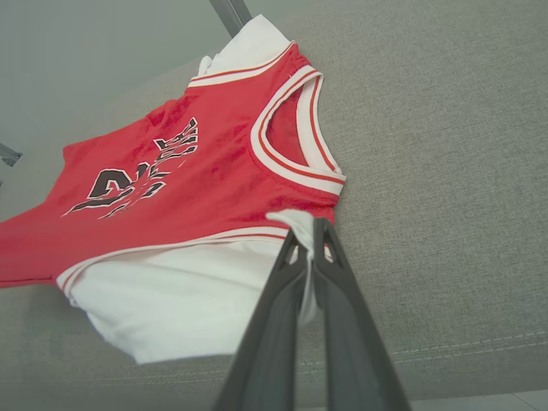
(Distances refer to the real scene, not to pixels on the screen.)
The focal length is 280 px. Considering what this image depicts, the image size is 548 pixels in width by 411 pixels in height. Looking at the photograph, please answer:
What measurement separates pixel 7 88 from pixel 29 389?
949 mm

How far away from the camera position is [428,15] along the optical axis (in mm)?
293

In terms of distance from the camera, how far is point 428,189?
0.671ft

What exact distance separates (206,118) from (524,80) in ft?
1.039

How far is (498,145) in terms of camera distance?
196 millimetres

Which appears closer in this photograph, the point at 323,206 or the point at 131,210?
the point at 323,206

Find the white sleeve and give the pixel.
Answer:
(174,297)

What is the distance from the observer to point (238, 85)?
0.349 m

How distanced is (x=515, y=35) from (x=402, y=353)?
0.300 meters

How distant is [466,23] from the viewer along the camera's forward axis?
0.871ft

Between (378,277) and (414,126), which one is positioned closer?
(378,277)

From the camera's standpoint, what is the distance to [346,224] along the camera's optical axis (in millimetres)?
222

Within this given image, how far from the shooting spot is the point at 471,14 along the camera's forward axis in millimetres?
270

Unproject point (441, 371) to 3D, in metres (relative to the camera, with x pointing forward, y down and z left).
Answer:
(0.168, 0.107, -0.107)

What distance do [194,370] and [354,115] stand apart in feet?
0.874

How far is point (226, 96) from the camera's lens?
0.349m

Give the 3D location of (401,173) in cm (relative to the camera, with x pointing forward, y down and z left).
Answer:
(21.9, -2.6, -10.3)

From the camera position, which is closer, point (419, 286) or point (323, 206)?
point (419, 286)
